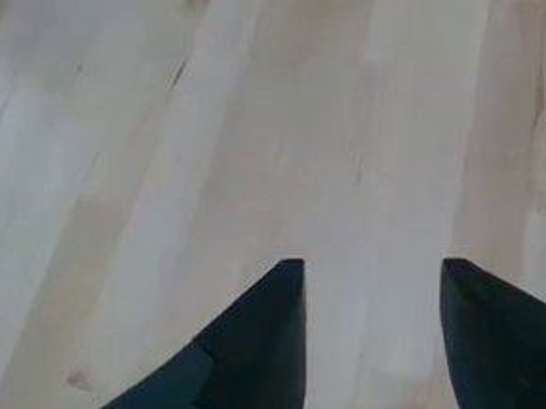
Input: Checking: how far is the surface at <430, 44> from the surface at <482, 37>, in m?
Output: 0.043 m
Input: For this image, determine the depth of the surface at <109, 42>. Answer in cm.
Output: 54.0 cm
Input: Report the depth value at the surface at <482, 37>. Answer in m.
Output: 0.490 m
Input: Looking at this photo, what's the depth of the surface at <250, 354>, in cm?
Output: 7.0 cm
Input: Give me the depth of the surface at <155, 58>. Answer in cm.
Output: 52.6 cm
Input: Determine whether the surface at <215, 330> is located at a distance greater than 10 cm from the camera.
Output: no
